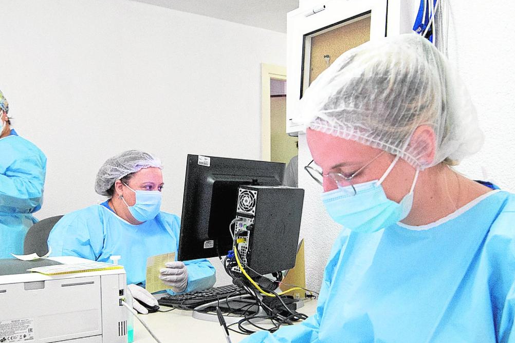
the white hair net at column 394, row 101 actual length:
27 centimeters
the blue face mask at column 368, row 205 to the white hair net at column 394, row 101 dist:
17 centimeters
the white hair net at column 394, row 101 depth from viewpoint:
128 centimeters
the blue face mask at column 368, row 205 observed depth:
132 centimeters
